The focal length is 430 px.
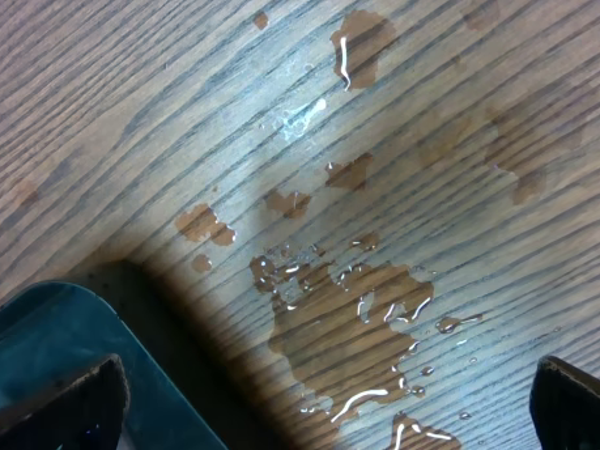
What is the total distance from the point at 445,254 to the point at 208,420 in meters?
0.120

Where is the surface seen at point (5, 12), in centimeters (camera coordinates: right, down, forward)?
(-12.2, -8.9, 18.3)

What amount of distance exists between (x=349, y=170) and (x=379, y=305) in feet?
0.211

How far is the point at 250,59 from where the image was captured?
0.175m

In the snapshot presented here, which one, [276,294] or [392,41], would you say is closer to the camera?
[392,41]

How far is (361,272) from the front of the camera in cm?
19.3

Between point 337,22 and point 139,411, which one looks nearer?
point 337,22

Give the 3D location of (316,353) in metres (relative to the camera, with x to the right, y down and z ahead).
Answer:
(0.009, 0.062, 0.206)

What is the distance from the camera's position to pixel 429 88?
6.66 inches

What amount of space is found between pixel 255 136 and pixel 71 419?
129mm

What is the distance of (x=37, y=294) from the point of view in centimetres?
20.0

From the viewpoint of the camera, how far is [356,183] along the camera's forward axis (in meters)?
0.183

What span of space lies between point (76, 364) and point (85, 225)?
0.240 ft

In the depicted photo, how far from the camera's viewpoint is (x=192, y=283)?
0.204m

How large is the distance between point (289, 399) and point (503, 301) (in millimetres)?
115

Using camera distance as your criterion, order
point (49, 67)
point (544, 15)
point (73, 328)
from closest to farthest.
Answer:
point (544, 15) → point (49, 67) → point (73, 328)

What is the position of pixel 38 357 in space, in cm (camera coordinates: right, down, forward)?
(-13.2, 6.7, 22.2)

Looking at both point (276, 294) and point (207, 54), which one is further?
point (276, 294)

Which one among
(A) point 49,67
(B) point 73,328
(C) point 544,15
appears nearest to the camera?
(C) point 544,15

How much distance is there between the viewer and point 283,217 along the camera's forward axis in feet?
0.626

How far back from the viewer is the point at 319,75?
0.569 ft

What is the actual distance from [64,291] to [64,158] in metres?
0.061

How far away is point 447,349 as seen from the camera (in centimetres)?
19.7
